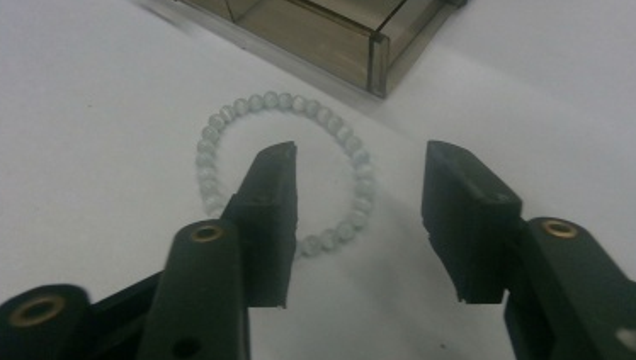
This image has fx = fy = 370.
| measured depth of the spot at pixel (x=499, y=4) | 17 cm. |
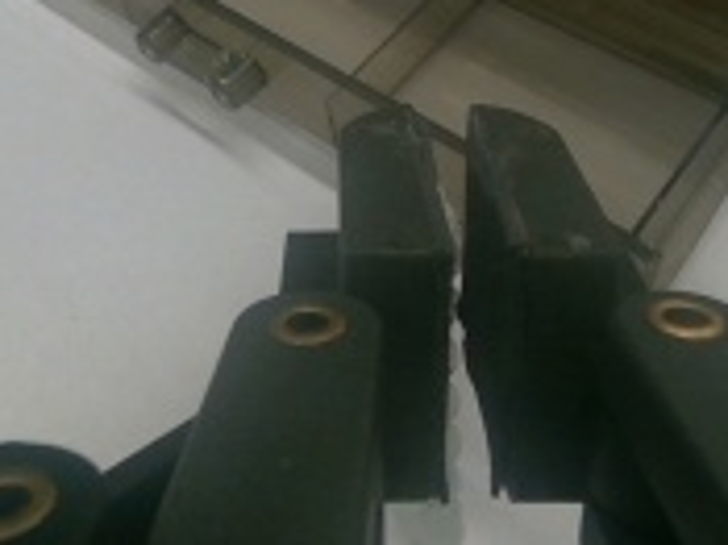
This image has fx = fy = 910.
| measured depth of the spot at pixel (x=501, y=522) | 17 cm. |
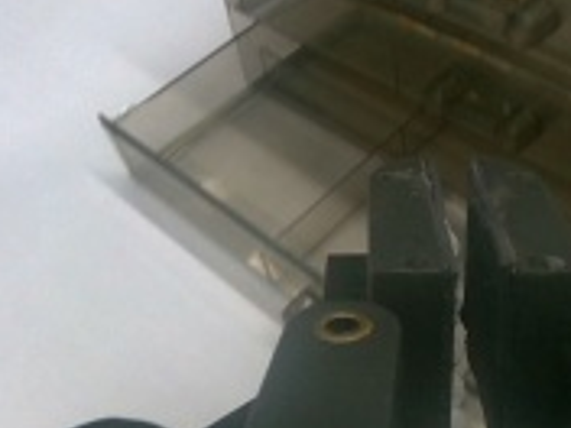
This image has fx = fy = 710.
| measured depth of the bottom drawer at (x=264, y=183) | 26 cm. |
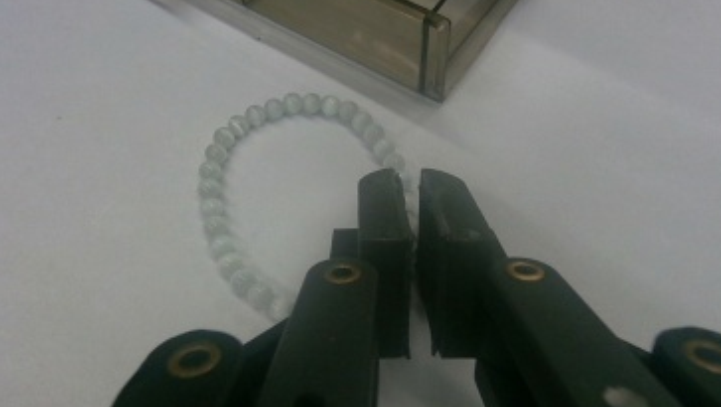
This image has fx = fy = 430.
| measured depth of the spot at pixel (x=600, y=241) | 11 cm. |
